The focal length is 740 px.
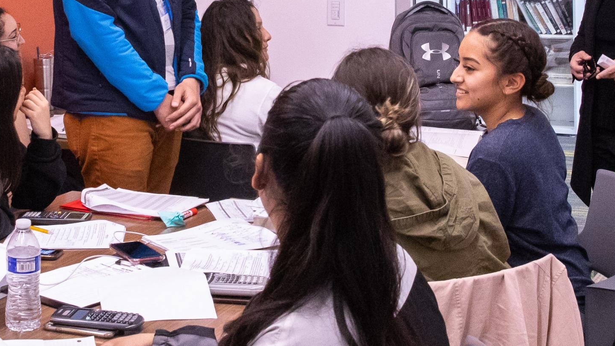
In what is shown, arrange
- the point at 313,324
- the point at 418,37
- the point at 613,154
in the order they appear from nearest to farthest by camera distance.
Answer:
the point at 313,324
the point at 613,154
the point at 418,37

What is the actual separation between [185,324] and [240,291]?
0.17 metres

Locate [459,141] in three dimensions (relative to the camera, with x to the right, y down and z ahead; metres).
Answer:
(0.60, -0.12, 2.91)

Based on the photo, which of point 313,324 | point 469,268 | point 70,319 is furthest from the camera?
point 469,268

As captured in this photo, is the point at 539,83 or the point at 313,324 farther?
the point at 539,83

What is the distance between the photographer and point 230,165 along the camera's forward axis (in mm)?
2465

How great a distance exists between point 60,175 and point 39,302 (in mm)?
781

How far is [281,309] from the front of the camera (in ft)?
2.95

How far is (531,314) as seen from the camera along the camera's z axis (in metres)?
1.43

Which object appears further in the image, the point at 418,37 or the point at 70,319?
the point at 418,37

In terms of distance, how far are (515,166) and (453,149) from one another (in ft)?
3.19

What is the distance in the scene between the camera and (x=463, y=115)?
3.62 m

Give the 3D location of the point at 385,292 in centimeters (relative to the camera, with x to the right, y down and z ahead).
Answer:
(10, 15, 92)

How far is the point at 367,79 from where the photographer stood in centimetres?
164

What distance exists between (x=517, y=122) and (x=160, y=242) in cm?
96

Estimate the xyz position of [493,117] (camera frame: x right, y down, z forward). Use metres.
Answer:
(0.51, -0.15, 2.04)

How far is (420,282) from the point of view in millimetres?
1076

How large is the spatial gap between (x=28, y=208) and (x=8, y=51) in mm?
495

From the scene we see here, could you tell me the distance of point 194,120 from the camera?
258 cm

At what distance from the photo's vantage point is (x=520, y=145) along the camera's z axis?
184cm

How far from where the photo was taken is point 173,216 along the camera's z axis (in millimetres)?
2005

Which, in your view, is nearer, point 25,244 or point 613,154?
point 25,244

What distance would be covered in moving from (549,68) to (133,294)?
586 centimetres
